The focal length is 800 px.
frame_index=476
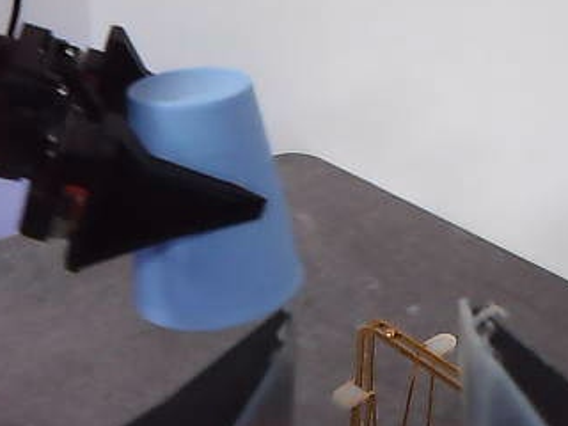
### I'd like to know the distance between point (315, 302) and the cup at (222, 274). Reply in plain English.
About 22 in, straight-line.

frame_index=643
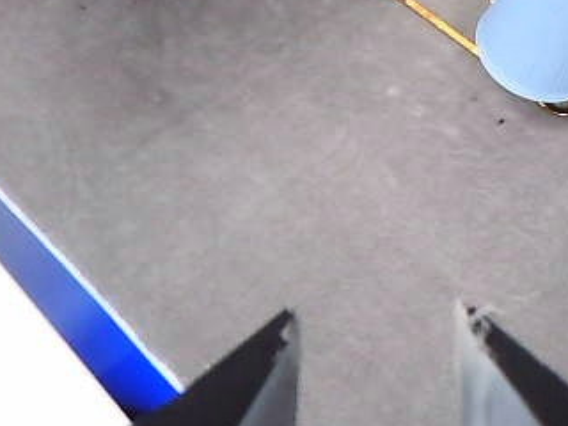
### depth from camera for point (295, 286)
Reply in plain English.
It's about 18 in away.

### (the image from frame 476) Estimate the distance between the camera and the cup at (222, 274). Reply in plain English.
It's about 14 in away.

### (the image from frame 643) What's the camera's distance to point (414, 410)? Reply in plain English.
Maybe 17 in.

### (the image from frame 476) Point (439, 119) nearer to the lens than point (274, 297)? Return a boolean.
false

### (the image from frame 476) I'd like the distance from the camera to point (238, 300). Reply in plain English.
That's 15 in.

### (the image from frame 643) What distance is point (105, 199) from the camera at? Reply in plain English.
Its depth is about 19 in.

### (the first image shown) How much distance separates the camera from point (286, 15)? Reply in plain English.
The camera is 46 in from point (286, 15).

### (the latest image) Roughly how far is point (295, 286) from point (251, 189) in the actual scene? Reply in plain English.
approx 3 in

